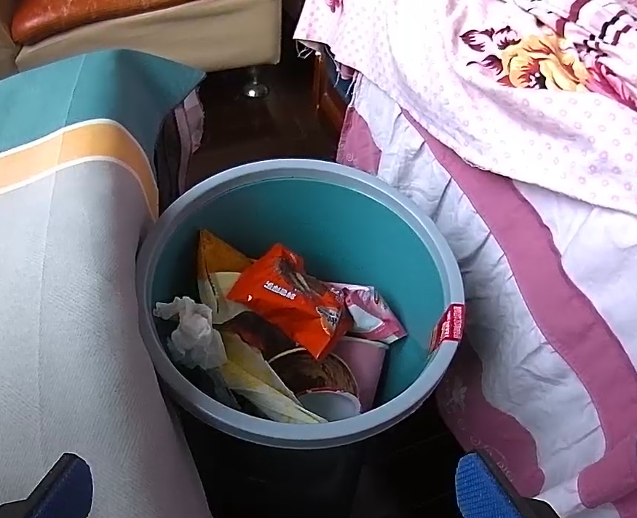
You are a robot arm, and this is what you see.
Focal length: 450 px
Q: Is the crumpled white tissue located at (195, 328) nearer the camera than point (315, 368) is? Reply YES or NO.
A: YES
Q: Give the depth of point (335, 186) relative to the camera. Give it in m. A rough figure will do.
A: I'd say 0.38m.
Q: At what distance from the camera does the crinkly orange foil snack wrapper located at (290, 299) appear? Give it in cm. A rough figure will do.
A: Maybe 34cm.
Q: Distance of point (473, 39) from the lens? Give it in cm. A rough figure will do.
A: 35cm or so.
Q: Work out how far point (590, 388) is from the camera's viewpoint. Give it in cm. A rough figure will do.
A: Approximately 29cm.
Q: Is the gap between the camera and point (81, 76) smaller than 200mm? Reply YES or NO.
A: NO
